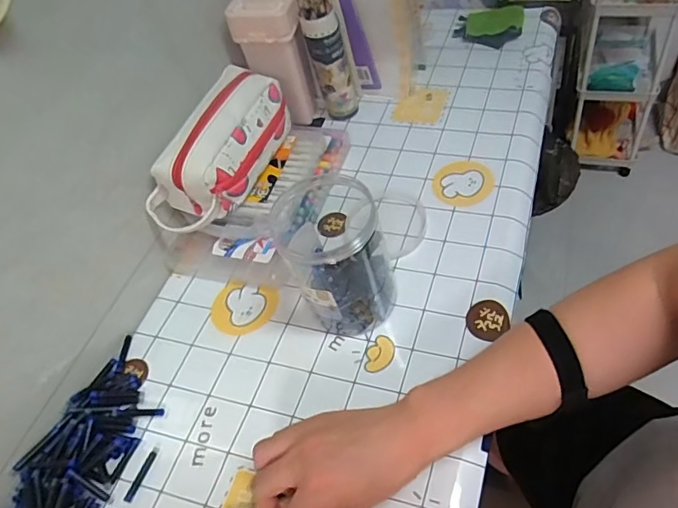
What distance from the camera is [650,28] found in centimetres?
158.4

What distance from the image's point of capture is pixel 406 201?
2.177ft

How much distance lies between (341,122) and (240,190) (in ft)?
0.802

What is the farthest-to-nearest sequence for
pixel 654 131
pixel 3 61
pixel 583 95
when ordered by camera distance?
1. pixel 654 131
2. pixel 583 95
3. pixel 3 61

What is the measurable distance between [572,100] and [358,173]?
3.701ft

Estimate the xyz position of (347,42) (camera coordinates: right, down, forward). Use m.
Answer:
(0.017, -0.305, 0.747)

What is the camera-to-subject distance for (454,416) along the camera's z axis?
15.58 inches

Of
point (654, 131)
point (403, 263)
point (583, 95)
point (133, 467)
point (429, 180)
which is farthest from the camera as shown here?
point (654, 131)

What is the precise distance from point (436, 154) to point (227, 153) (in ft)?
0.928

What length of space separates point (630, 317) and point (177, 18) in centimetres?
58.8

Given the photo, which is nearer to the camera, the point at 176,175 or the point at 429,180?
the point at 176,175

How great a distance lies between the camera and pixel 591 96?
4.626ft

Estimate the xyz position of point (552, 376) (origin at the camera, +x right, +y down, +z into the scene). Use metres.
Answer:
(0.175, 0.100, 0.390)

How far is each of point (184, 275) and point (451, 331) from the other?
344 mm

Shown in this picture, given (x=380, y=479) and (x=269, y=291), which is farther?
(x=269, y=291)

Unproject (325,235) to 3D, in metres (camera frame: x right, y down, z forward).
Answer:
(-0.014, -0.023, 0.658)

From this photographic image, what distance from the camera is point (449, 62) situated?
2.760 feet

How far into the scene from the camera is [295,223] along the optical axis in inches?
25.63

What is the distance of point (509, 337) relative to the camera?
0.421m

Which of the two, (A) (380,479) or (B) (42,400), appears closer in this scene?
(A) (380,479)

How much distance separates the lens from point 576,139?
1618 millimetres

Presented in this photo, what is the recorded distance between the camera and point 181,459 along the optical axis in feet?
1.706

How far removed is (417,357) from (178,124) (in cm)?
39.8
